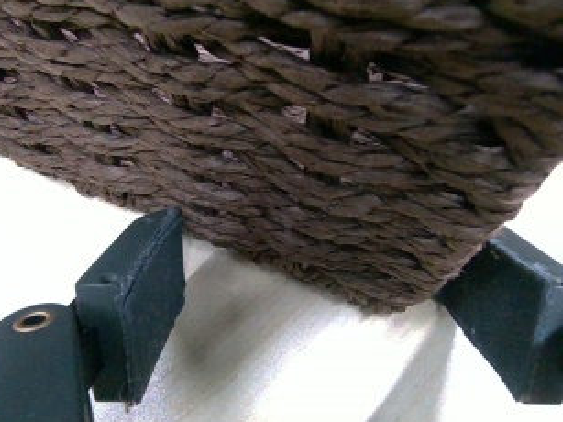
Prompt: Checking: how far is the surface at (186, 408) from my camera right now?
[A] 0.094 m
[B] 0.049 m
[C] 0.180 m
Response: [A] 0.094 m

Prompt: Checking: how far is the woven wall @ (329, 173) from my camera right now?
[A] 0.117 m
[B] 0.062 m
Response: [B] 0.062 m

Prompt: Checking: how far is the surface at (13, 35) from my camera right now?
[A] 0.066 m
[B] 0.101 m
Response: [A] 0.066 m

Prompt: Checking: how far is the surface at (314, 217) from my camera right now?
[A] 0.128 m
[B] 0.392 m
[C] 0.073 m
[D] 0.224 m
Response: [C] 0.073 m

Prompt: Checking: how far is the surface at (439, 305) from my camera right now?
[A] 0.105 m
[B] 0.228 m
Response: [A] 0.105 m

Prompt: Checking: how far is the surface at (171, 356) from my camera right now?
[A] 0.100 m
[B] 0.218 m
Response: [A] 0.100 m

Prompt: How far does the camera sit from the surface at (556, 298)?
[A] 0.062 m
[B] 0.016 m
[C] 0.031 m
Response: [A] 0.062 m

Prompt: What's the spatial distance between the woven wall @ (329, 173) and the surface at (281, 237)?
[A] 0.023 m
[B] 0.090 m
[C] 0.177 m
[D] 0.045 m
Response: [A] 0.023 m

